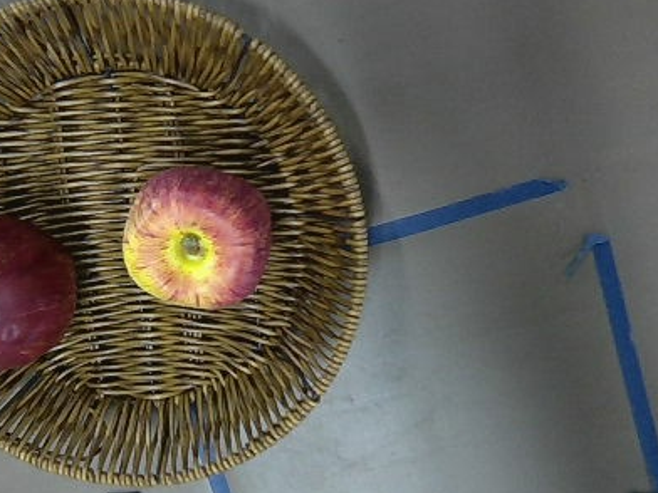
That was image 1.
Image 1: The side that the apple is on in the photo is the left.
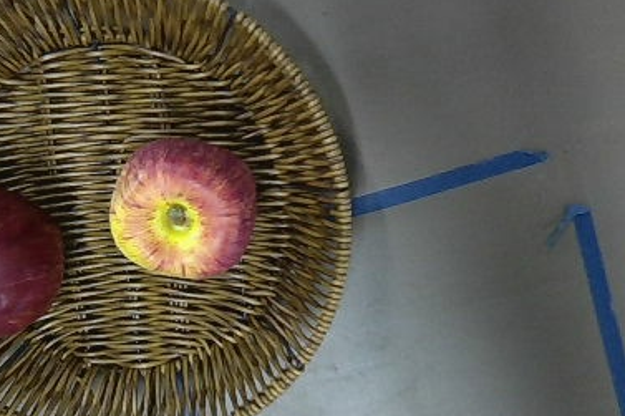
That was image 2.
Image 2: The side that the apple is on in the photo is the left.
